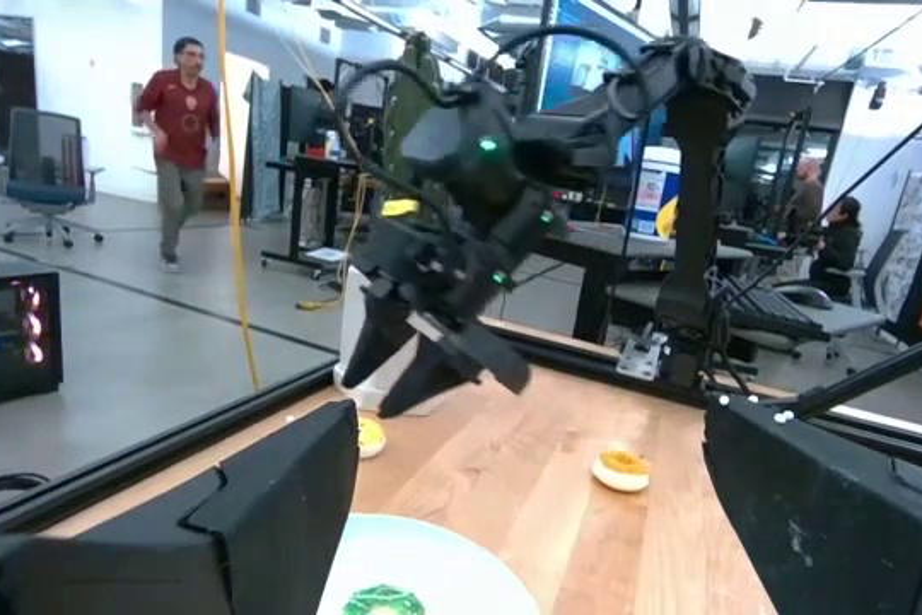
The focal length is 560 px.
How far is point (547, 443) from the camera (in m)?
0.557
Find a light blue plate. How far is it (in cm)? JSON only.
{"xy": [400, 552], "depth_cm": 35.8}
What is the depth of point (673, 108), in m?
0.590
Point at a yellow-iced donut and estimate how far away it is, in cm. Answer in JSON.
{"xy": [620, 470], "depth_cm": 49.4}
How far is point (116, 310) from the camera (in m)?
3.069
